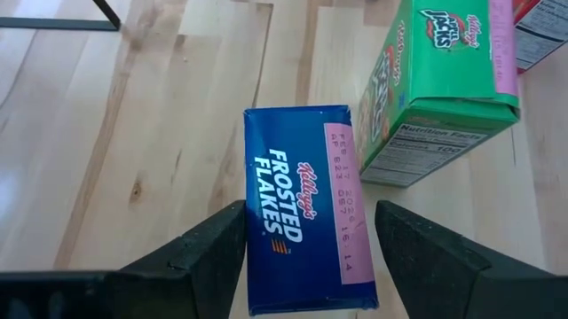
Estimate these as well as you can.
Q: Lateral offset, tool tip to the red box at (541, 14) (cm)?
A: right by 16.3 cm
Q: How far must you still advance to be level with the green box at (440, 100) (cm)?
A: approximately 1.5 cm
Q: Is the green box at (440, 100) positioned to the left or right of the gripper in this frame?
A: right
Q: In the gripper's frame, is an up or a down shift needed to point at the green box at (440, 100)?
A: up
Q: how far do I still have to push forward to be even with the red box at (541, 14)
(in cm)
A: approximately 12.1 cm
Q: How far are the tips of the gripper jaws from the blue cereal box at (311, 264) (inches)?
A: approximately 0.9 in
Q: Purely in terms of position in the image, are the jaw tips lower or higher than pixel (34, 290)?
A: higher
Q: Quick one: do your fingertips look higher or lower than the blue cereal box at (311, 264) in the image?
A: higher
